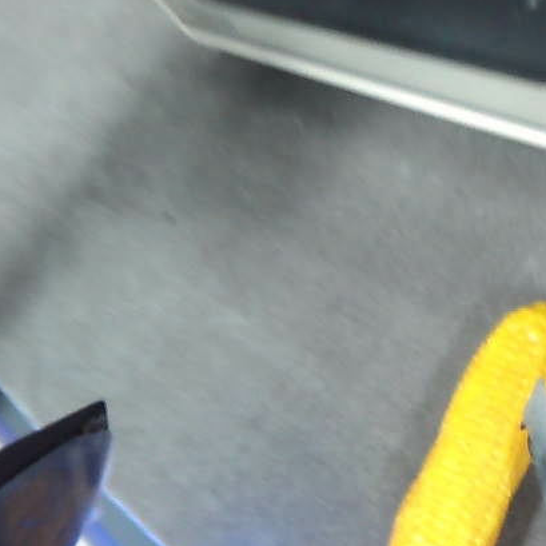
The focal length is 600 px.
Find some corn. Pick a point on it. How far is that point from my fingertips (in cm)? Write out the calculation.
Where the fingertips would meet: at (325, 418), depth ≈ 13.4 cm
Corn: at (450, 518), depth ≈ 23.3 cm
Ahead = object depth - fingertip depth = 23.3 - 13.4 = 9.9 cm
Right of the fingertips ≈ 4.8 cm
Down from the fingertips ≈ 5.8 cm
Total distance = √(ahead² + right² + down²) = √(9.9² + 4.8² + 5.8²) = 12.4 cm
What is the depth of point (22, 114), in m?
0.48
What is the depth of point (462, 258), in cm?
29.8
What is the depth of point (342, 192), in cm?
33.7
